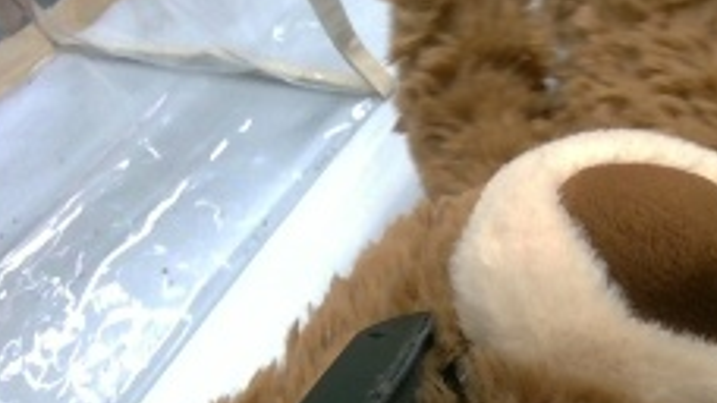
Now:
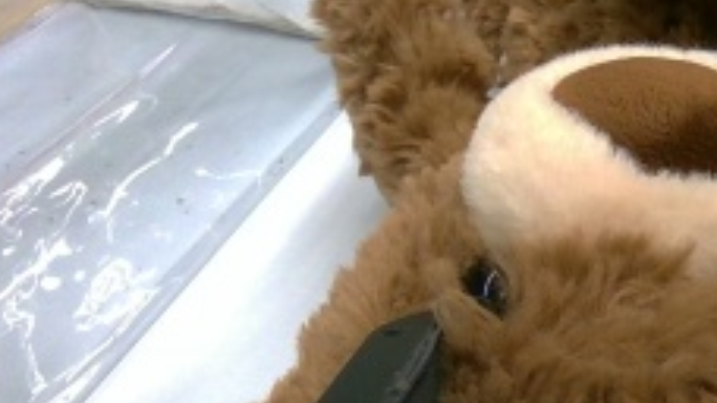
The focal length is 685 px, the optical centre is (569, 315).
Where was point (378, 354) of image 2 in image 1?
on the gripper
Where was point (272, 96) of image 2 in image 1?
[259, 149]
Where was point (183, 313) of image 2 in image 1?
[165, 395]
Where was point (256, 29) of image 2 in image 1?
[246, 75]
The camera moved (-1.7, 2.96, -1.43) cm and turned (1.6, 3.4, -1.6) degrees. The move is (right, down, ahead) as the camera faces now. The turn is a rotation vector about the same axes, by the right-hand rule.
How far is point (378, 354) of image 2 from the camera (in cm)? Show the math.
Match in image 1: it moves with the camera, so can't triangulate
Depth by eye ~ 8.1 cm
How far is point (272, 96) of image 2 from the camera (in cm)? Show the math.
Match in image 1: (259, 149)
Lens distortion: small
Corrected for the turn = (259, 149) rotated by (-1.6, -3.4, 1.6) degrees = (216, 155)
Disparity in y = 155 - 96 = 59 px
Pixels from centre = 155 - 315 = -160 px
Depth = (focal length * move down - pixels from centre * move ahead) / disparity = (685 * 2.96 - (-160) * (-1.43)) / 59 = (2027.6 - 228.8) / 59 = 1798.8 / 59 = 30.5 cm
